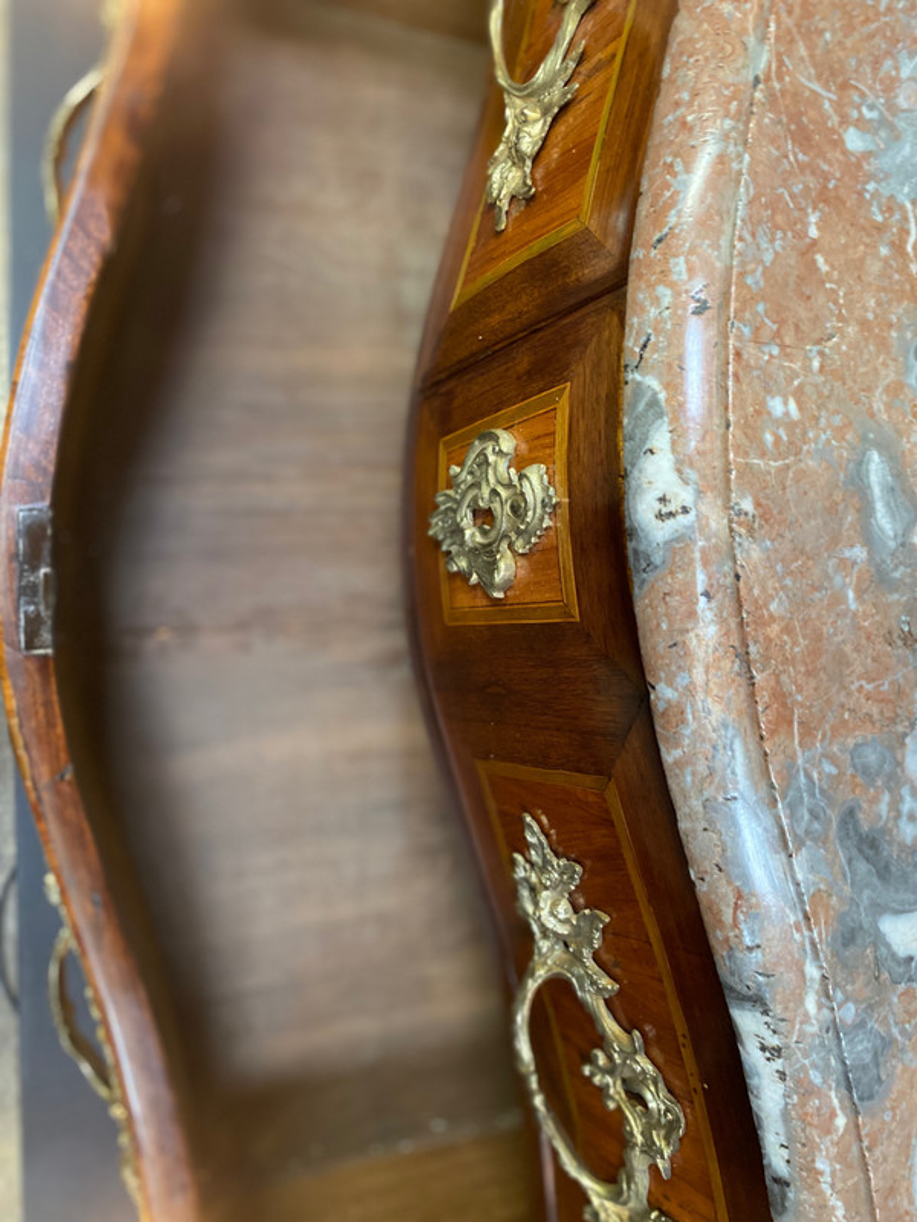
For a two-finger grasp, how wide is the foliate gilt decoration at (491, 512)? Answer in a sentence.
Side to side, the width of the foliate gilt decoration at (491, 512) is about 65 mm.

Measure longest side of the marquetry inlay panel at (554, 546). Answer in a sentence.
At full length, the marquetry inlay panel at (554, 546) measures close to 88 mm.

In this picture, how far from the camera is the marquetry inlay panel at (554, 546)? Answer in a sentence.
The photo places the marquetry inlay panel at (554, 546) at a depth of 442 mm.

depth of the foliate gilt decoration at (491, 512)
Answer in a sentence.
The camera sees the foliate gilt decoration at (491, 512) at a depth of 479 mm.

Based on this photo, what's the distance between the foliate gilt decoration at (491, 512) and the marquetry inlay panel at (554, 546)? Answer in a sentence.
The foliate gilt decoration at (491, 512) and the marquetry inlay panel at (554, 546) sit about 47 mm from each other.

